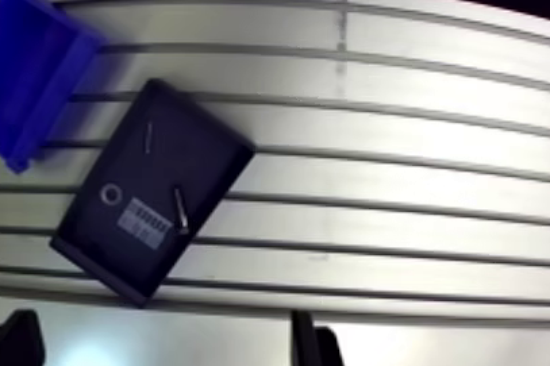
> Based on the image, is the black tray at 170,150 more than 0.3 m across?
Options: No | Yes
No
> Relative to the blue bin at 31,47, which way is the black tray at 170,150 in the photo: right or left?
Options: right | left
right
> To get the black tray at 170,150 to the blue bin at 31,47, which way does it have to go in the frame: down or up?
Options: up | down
up
